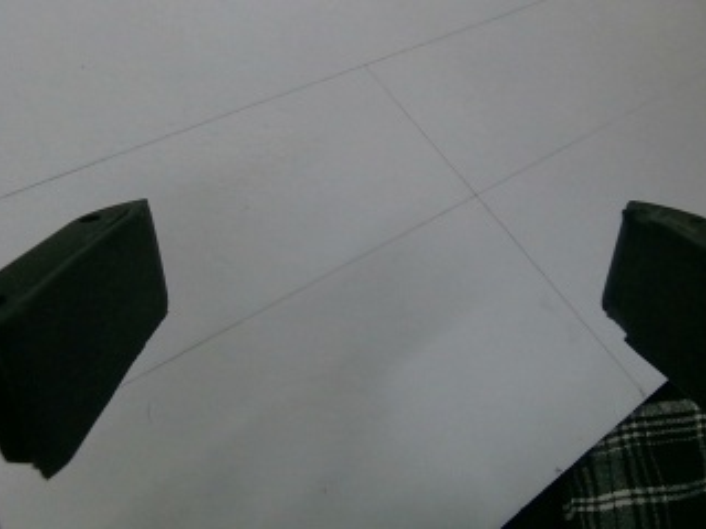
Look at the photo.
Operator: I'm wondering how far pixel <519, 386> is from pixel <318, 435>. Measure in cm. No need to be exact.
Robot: Approx. 8 centimetres
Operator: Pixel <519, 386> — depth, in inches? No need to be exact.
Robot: Approx. 7 inches
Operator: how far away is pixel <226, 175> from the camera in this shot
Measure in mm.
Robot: Approx. 207 millimetres
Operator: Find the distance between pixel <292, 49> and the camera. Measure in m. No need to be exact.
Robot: Approx. 0.25 metres
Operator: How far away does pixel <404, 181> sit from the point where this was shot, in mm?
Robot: Approx. 219 millimetres
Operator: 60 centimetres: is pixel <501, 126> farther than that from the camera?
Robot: No
